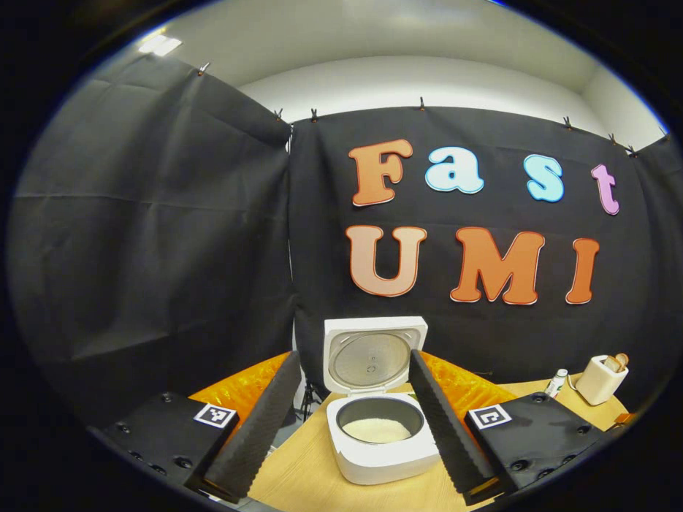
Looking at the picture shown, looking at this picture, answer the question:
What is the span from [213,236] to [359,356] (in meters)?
0.612

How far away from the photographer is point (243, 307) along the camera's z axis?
804mm

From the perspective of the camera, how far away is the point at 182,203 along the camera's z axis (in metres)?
0.585

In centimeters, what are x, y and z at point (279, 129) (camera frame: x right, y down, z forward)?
(-32.9, -73.2, 100.5)

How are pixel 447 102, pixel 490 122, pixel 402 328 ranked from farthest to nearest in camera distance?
pixel 447 102
pixel 490 122
pixel 402 328

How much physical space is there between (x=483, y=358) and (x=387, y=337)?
58.8 cm

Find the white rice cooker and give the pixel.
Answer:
(383,454)

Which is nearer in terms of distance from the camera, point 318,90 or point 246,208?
point 246,208

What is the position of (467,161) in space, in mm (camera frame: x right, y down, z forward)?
(494, -429, 758)

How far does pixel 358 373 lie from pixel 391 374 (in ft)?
0.256

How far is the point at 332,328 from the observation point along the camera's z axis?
1.422 feet

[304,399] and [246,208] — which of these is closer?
[246,208]

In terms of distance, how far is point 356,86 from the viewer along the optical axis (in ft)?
3.227

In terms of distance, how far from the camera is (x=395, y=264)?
883 mm

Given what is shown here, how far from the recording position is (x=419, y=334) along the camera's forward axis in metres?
0.458

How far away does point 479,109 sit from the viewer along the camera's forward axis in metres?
0.719

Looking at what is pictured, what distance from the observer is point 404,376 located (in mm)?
472

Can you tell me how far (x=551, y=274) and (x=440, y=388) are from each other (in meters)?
0.903
